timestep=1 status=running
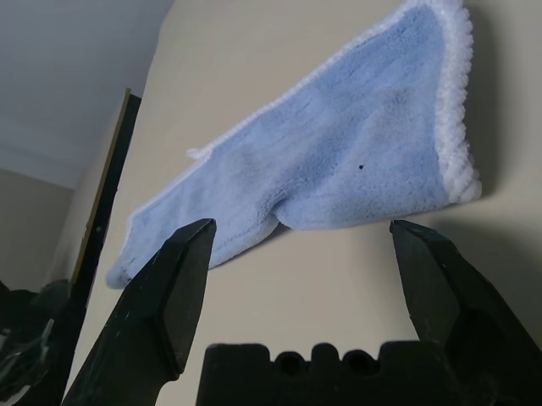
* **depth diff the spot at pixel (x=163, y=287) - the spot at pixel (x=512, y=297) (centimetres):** -3.8
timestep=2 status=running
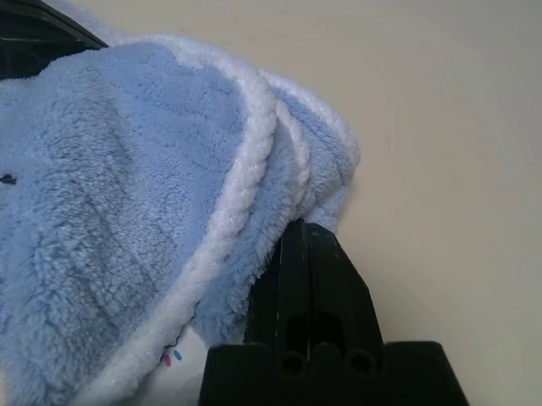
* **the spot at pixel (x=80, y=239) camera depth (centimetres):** 9.7
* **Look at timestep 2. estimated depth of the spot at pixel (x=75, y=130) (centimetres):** 11.4
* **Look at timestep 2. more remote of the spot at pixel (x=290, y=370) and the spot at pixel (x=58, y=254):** spot at pixel (x=58, y=254)
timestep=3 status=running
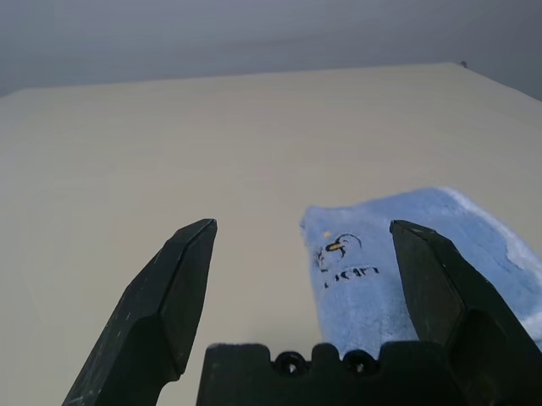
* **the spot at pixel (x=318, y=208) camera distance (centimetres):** 32.4
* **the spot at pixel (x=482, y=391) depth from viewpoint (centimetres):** 7.4
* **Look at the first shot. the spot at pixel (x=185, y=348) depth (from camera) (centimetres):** 9.3
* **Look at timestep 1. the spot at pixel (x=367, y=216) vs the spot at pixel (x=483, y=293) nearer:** spot at pixel (x=483, y=293)
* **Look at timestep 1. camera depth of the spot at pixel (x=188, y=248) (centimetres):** 9.9
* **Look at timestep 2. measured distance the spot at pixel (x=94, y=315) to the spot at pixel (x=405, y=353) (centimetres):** 8.1
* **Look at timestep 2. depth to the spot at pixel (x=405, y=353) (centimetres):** 6.3
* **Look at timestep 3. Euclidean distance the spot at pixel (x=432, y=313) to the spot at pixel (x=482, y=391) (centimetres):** 2.1
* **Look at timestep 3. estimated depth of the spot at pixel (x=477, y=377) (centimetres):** 7.6
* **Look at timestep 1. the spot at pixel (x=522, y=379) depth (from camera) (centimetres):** 6.3
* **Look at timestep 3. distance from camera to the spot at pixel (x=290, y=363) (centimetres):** 6.4
